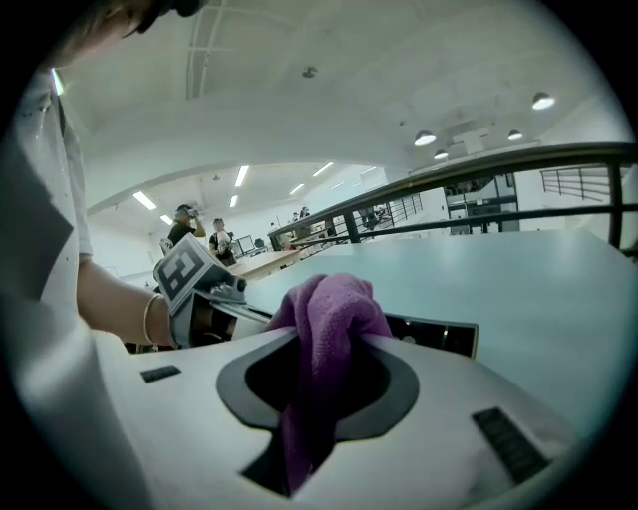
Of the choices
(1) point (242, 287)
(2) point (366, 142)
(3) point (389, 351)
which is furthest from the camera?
(2) point (366, 142)

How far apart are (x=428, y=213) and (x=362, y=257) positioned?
259.42 inches

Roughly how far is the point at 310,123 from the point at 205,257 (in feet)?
10.75

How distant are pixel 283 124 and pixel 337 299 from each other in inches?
121.00

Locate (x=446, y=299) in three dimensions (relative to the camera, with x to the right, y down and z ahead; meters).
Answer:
(0.219, 0.084, 0.210)

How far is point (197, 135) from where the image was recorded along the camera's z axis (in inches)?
57.28

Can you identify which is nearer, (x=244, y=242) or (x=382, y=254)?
(x=382, y=254)

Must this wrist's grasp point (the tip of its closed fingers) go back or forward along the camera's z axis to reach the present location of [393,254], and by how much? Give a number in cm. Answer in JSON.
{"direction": "forward", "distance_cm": 40.1}

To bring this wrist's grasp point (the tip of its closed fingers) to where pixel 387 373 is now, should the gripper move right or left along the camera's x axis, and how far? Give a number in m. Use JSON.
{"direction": "right", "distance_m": 0.039}

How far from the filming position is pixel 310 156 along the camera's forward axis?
2.60 metres

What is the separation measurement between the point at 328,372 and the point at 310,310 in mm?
38

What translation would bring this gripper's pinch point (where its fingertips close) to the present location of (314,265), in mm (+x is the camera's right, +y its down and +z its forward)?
(-16, 9, 553)

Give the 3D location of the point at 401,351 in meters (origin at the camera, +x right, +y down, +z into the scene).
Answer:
(0.042, 0.051, 0.063)

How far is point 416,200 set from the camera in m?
5.30

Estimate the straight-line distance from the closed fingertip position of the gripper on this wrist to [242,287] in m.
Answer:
0.13

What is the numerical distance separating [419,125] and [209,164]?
5.05m

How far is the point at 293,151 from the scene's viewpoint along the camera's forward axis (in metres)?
2.38

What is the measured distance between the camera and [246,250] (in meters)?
4.34

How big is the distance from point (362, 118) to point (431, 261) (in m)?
4.06

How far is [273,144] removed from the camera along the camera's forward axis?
7.040ft

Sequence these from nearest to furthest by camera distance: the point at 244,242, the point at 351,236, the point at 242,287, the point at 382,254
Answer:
the point at 242,287, the point at 382,254, the point at 351,236, the point at 244,242

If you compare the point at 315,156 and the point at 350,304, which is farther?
the point at 315,156

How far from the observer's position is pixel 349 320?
0.08 metres

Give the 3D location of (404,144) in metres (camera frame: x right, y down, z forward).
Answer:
(2.646, -3.342, 3.773)

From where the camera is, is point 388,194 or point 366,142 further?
point 366,142

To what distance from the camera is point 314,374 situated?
0.238 feet

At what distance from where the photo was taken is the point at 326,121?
96.99 inches
